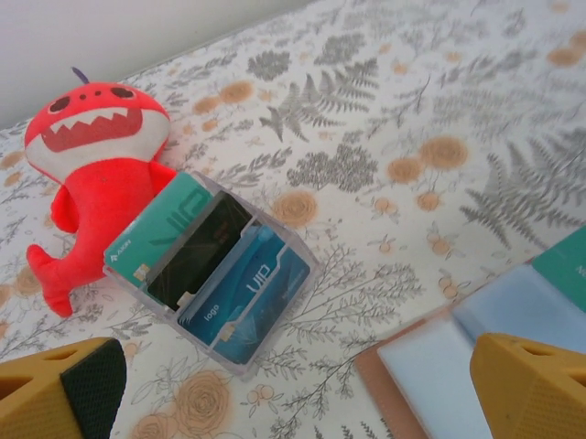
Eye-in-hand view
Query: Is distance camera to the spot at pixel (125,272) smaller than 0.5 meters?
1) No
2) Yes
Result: 2
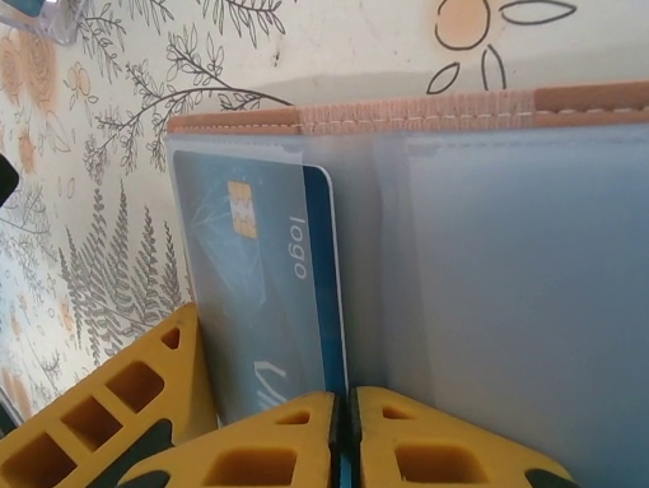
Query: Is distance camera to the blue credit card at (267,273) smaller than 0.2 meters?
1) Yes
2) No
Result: 1
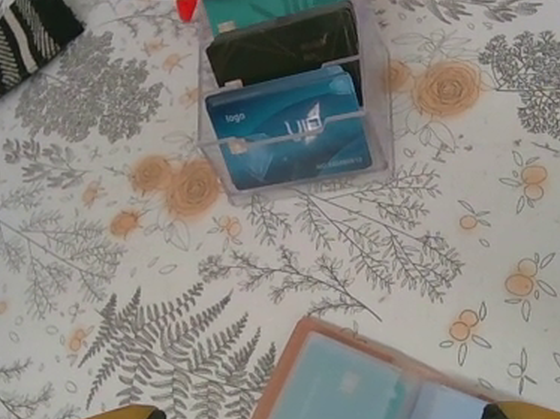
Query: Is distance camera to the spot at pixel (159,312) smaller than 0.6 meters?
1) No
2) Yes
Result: 2
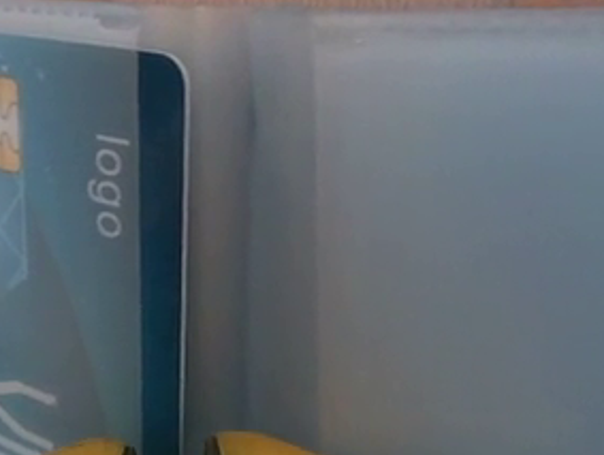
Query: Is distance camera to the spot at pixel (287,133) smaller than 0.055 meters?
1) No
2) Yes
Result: 1
